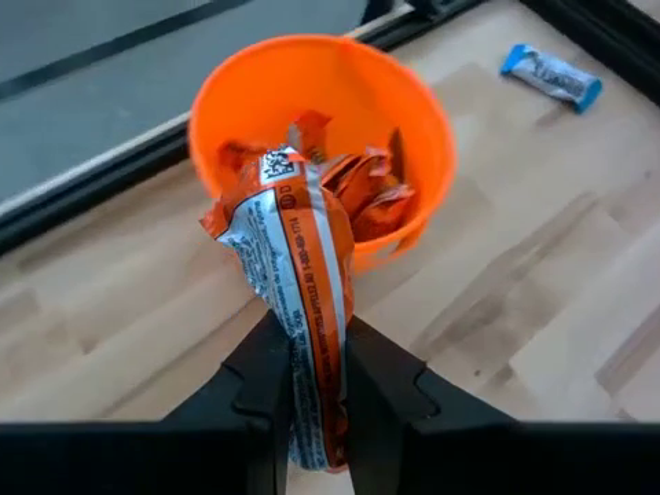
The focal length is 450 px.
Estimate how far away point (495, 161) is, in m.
0.389
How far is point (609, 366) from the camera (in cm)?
31.8
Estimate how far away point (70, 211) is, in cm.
33.1
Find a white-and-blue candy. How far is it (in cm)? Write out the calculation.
Location: (564, 81)
Edge pixels: (509, 55), (594, 98)
Size in the image = √((594 - 509)² + (98 - 55)²) = 95 px
True size ≈ 8.7 cm
Distance = focal length · true size / size in the image = 450 · 8.7 / 95 = 41.2 cm
